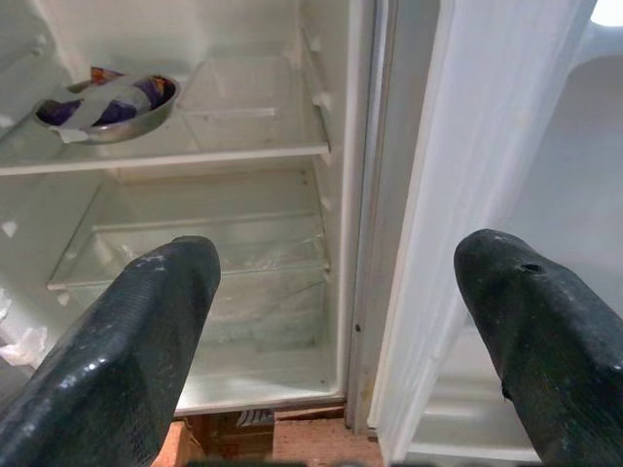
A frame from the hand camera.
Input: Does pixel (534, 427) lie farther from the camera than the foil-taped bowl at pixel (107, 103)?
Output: Nope
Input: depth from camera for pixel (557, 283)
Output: 7 centimeters
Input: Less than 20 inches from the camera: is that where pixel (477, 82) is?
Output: Yep
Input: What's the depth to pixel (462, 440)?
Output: 46 centimeters
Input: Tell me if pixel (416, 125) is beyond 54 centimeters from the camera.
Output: Nope
